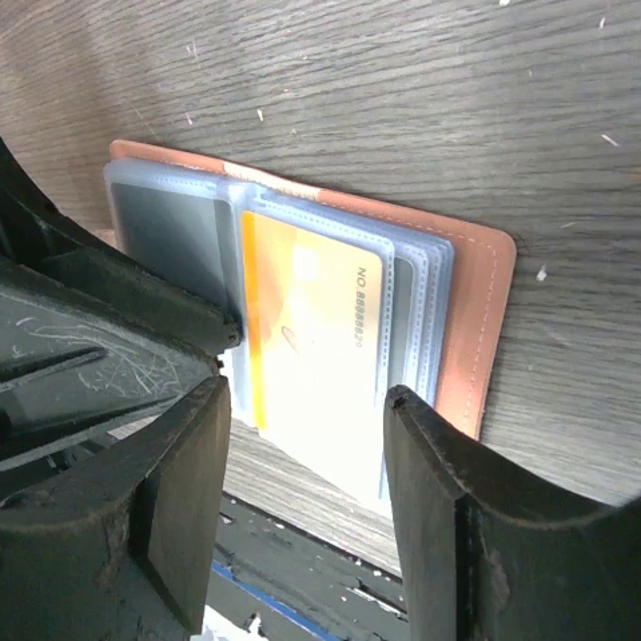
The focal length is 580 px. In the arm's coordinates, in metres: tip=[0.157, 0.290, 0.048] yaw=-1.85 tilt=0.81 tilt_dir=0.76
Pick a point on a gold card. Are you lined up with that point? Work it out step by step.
Gold card: at (313, 277)
Spot straight below the gripper: (368, 356)
Offset right in the image ≈ -0.020 m
Offset up in the image ≈ 0.019 m
Image right, in the arm's axes = (cos(yaw), sin(yaw)) = (cos(-1.85), sin(-1.85)) = (-0.276, -0.961)
Image up, in the arm's axes = (-sin(yaw), cos(yaw)) = (0.961, -0.276)
Move = offset right × image right + offset up × image up = -0.020 × (-0.276, -0.961) + 0.019 × (0.961, -0.276) = (0.024, 0.014) m
Goal = tip + move = (0.157, 0.290) + (0.024, 0.014) = (0.181, 0.304) m
Distance to move = √(0.024² + 0.014²) = 0.028 m
Lined up (within 0.02 m)? 0.028 ≥ 0.02, so no
